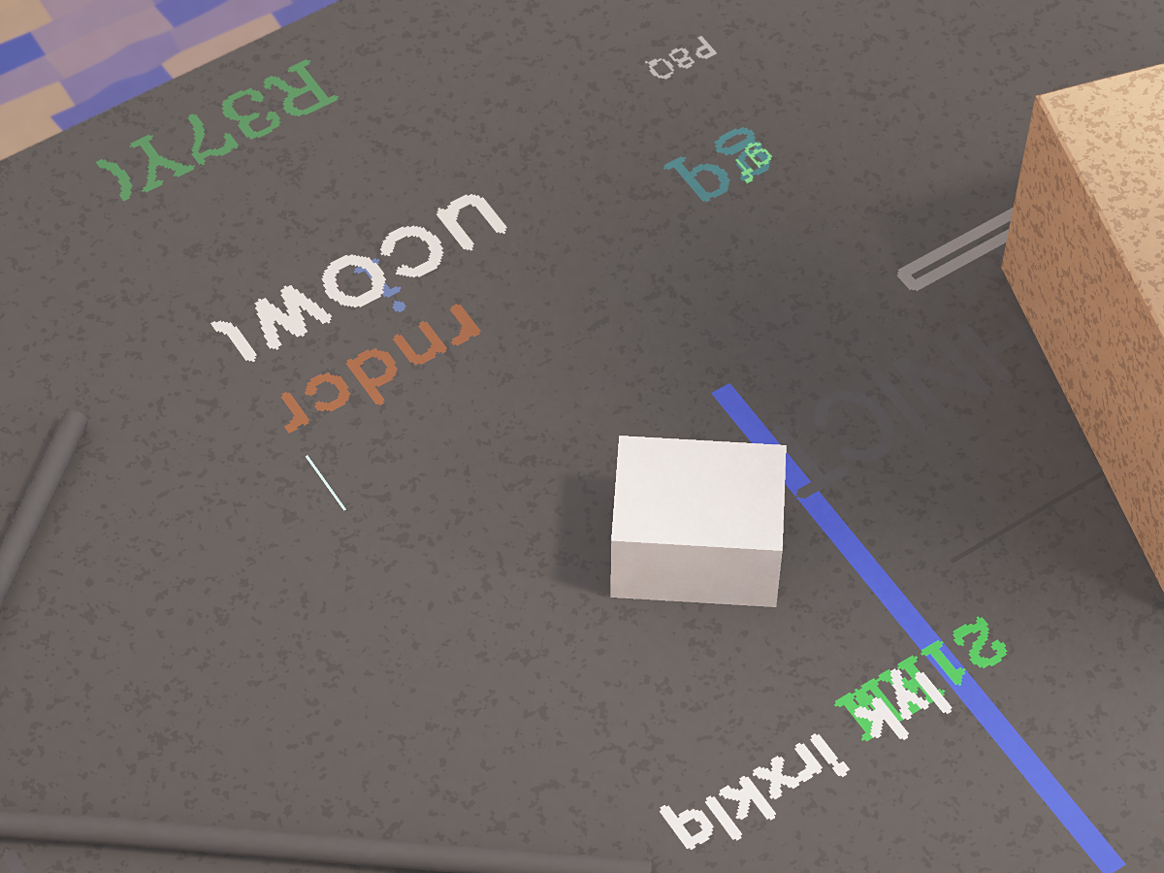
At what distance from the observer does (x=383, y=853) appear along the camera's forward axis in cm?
63.0

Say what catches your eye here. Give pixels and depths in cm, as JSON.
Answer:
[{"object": "block", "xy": [697, 521], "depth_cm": 65.4}]

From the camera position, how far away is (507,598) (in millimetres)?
672

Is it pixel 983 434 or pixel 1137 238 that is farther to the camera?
pixel 983 434

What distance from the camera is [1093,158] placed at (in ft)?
2.157

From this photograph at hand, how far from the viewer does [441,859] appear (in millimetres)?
629

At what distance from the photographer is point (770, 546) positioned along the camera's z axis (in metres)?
0.650

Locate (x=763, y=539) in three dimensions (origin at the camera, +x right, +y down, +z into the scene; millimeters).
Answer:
(41, 23, 651)

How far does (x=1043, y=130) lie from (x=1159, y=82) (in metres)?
0.029

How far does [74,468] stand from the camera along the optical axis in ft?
2.270

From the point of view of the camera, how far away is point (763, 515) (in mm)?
655

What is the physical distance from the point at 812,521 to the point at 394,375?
10.9 centimetres

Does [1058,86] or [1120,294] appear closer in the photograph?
[1120,294]

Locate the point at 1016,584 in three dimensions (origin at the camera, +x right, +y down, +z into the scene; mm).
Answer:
(101, 34, 674)

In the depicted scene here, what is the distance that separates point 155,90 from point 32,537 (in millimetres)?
140

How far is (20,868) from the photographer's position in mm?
634

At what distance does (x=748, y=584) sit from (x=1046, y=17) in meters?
0.200

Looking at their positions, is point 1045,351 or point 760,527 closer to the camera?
point 760,527
